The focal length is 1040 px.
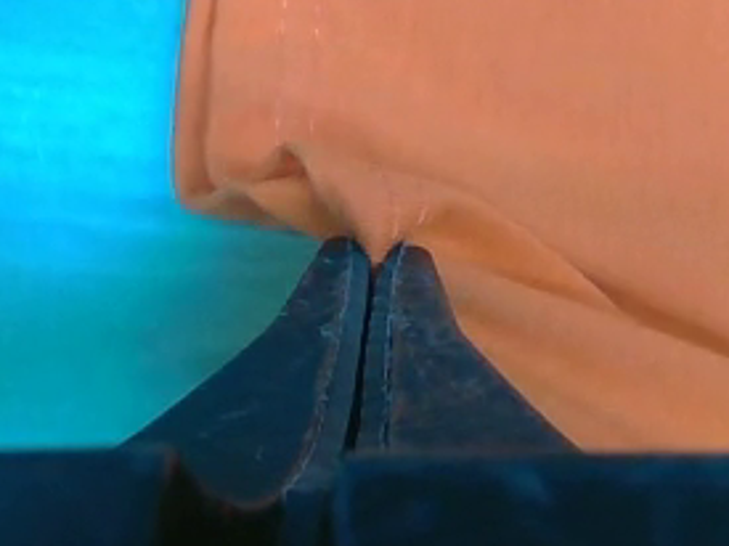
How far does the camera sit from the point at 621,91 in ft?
0.619

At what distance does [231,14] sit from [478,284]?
6.4 centimetres

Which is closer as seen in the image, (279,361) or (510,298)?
(279,361)

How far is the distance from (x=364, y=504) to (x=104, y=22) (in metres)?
0.160

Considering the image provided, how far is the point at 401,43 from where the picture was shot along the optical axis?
0.184 metres

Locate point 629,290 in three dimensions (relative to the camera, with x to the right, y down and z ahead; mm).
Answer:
(49, 3, 189)

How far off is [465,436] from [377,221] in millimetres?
93

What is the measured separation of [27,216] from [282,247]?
43 mm

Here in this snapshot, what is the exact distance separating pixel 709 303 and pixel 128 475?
6.67 inches

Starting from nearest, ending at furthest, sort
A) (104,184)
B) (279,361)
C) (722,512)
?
(722,512) < (279,361) < (104,184)

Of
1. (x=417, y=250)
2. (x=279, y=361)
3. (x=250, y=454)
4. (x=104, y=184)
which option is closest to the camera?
(x=250, y=454)

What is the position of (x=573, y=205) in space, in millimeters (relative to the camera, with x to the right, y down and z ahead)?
(38, -12, 188)

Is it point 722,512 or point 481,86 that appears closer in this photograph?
point 722,512

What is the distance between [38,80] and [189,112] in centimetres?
2.6

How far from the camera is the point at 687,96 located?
0.190m

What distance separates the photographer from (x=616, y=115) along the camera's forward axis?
0.619 ft

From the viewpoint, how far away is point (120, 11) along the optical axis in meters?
0.179

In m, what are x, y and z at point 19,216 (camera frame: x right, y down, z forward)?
(-0.058, -0.010, 0.180)

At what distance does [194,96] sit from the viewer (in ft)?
0.591

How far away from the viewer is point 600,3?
18.8 cm

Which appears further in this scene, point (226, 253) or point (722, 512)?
point (226, 253)

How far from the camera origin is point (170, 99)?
0.181 meters

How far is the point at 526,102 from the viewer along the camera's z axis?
7.36 inches
